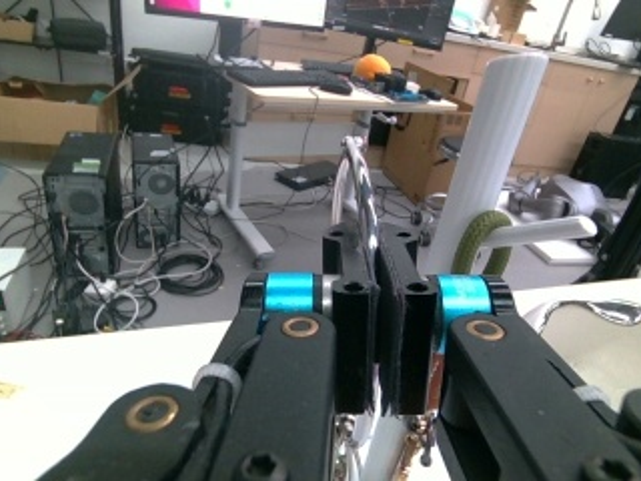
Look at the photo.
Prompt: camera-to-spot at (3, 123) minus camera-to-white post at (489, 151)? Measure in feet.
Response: 5.9

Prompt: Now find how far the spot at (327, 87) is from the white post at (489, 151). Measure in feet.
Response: 4.4

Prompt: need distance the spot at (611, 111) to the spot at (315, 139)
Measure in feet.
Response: 8.0

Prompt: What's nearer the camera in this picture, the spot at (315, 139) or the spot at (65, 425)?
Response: spot at (65, 425)

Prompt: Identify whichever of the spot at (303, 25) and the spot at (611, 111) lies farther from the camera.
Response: spot at (611, 111)

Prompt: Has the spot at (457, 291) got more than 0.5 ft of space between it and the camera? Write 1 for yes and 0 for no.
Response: 0

